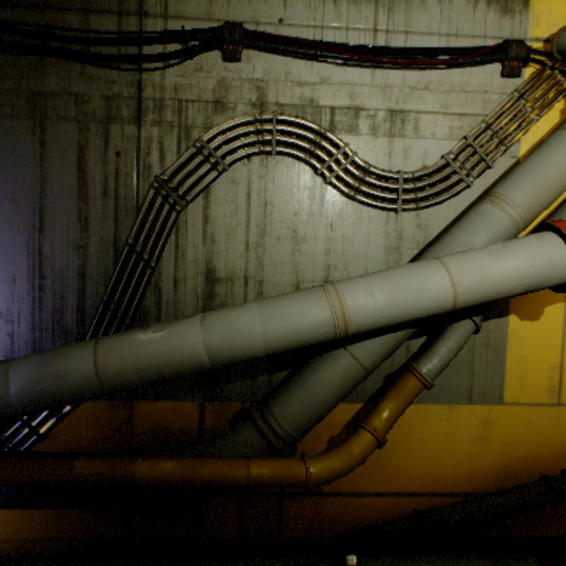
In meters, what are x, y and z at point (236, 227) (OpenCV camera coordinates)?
(-0.51, -0.60, 4.86)

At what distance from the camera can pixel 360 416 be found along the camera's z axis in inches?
206

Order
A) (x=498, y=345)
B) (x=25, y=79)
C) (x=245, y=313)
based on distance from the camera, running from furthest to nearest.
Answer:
(x=498, y=345), (x=25, y=79), (x=245, y=313)

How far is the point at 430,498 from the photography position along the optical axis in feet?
17.9

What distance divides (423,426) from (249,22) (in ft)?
15.7

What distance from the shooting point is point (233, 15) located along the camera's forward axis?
4.59 meters

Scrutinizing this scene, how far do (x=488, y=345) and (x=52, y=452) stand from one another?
4.73 m

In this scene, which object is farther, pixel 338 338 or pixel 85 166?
pixel 85 166

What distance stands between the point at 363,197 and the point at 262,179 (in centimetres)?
110

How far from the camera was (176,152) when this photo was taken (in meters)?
4.70

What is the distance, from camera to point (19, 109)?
14.7 feet

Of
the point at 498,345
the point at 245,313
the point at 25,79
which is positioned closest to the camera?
the point at 245,313

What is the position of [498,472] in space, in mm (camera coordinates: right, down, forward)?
(2446, 2147, 5486)

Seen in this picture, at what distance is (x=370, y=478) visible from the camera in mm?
5343

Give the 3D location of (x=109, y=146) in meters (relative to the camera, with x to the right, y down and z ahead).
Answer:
(-1.82, -1.43, 4.62)

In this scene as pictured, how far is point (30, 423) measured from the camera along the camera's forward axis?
4807 mm

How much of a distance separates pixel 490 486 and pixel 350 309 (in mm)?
3241

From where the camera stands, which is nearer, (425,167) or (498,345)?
(425,167)

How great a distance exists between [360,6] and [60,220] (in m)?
3.89

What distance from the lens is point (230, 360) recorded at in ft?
12.6

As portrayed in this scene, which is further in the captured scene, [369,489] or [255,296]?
[369,489]

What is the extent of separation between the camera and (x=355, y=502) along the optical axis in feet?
17.6

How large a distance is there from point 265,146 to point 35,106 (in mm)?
2404
